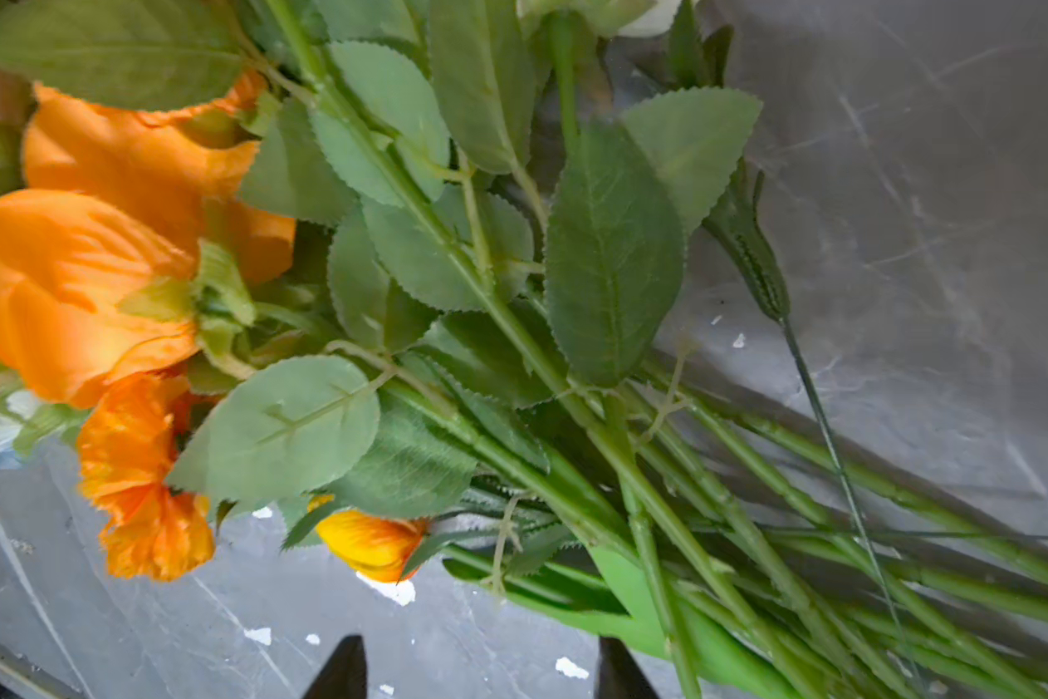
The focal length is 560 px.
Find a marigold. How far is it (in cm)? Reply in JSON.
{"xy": [157, 539], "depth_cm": 16.1}
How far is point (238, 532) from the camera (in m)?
0.244
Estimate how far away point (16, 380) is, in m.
0.181
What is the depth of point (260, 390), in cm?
14.4
